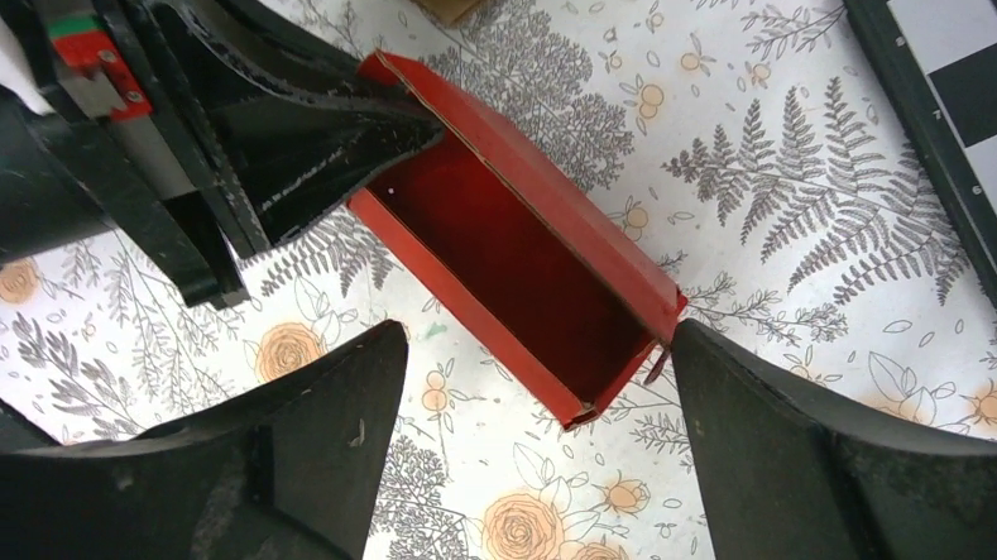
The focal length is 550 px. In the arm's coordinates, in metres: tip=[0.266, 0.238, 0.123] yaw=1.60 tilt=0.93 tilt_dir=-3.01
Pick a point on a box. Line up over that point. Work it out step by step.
Box: at (537, 272)
Spot straight below the gripper: (568, 314)
Gap right in the image ≈ -0.014 m
Gap up in the image ≈ 0.018 m
Image right, in the arm's axes = (cos(yaw), sin(yaw)) = (cos(1.60), sin(1.60)) = (-0.029, 1.000)
Image up, in the arm's axes = (-sin(yaw), cos(yaw)) = (-1.000, -0.029)
Move = gap right × image right + gap up × image up = -0.014 × (-0.029, 1.000) + 0.018 × (-1.000, -0.029) = (-0.018, -0.015) m
Goal = tip + move = (0.266, 0.238) + (-0.018, -0.015) = (0.248, 0.223) m
Distance to move = √((-0.018)² + (-0.015)²) = 0.023 m
Lined up before the move (within 0.02 m)? 0.023 ≥ 0.02, so no
